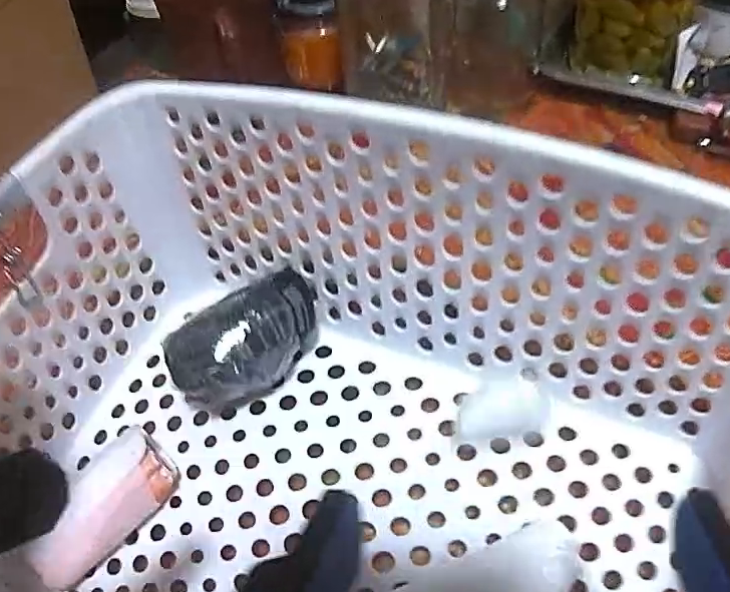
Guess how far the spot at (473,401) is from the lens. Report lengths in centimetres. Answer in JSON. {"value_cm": 23.5}
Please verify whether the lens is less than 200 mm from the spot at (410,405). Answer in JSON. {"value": false}
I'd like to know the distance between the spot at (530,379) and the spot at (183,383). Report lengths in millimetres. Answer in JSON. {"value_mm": 142}
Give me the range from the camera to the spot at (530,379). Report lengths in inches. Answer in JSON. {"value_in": 9.3}
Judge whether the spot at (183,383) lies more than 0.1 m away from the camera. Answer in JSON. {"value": true}
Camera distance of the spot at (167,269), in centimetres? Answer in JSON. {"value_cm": 29.7}
